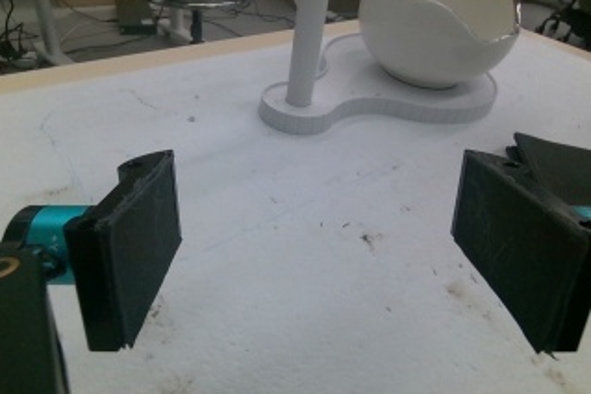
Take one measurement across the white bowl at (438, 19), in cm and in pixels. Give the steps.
Actual size: about 12.2 cm
Edges: (362, 1), (513, 41)
Size in pixels = sqrt((513 - 362)^2 + (41 - 1)^2) = 156 px
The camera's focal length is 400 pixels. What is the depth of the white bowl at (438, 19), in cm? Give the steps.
Distance = focal length * actual size / size in pixels = 400 * 12.2 / 156 = 31.3 cm
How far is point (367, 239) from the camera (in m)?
0.23
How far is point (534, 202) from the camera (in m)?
0.08
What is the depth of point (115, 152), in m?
0.26
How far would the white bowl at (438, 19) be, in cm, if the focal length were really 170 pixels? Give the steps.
Distance = focal length * actual size / size in pixels = 170 * 12.2 / 156 = 13.3 cm
